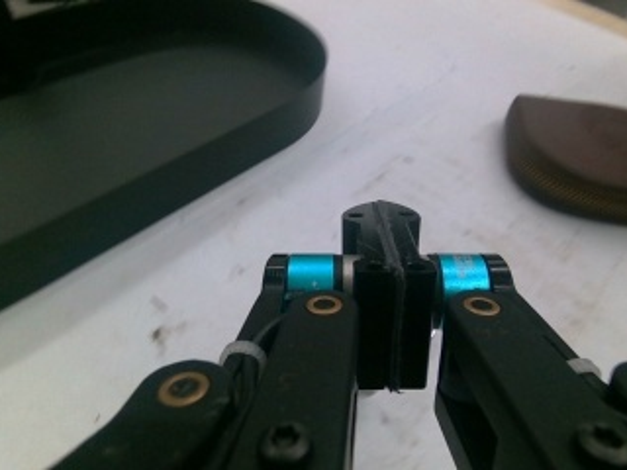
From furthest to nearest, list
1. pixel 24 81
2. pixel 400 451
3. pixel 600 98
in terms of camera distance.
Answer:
pixel 600 98 > pixel 24 81 > pixel 400 451

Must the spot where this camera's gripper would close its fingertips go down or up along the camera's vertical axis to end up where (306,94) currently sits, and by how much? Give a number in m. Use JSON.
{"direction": "up", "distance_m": 0.082}

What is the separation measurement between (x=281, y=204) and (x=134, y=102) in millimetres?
120

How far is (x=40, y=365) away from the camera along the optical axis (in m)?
0.154

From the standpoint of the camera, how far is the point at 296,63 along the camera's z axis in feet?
0.940

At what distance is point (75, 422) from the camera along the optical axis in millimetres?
143

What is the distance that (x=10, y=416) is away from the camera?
0.143 m

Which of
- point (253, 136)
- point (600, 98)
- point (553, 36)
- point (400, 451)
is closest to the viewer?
point (400, 451)

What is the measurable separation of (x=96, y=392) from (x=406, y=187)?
0.169 meters

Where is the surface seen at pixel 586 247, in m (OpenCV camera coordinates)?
(0.141, 0.007, 0.210)

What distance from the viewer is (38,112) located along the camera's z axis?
0.247 m

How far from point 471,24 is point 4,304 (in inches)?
15.96

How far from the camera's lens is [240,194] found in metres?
0.217

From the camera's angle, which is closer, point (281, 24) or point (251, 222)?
point (251, 222)

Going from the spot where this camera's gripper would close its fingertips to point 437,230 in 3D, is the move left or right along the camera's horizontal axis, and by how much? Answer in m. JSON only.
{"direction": "right", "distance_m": 0.046}

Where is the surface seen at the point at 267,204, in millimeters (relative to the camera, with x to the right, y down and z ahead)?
(-22, -15, 213)

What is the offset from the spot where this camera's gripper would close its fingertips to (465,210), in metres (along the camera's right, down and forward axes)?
(0.064, -0.020, 0.108)

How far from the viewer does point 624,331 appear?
0.587 ft

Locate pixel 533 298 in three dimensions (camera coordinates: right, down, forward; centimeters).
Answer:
(10.0, 2.9, 18.7)

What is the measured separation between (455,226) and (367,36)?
0.208m

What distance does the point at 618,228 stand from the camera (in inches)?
8.71

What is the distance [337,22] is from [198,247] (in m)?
0.259

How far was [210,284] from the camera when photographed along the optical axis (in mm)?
181

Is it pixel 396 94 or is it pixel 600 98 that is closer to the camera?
pixel 396 94

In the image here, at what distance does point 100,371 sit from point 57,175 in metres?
0.111

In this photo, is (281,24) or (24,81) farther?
(281,24)

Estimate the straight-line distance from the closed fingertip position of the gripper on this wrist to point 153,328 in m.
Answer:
0.098
